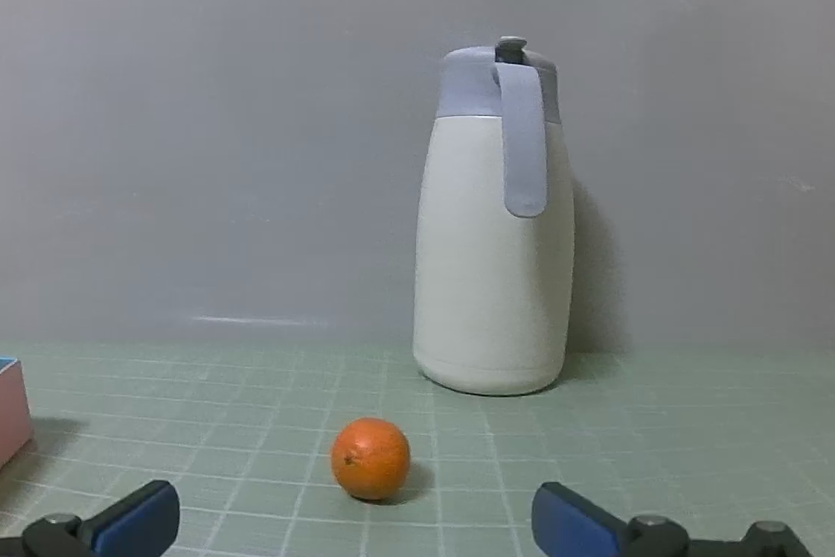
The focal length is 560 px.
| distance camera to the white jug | 384 millimeters. |
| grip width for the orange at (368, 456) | 40 millimeters. |
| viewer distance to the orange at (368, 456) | 272 millimeters. |
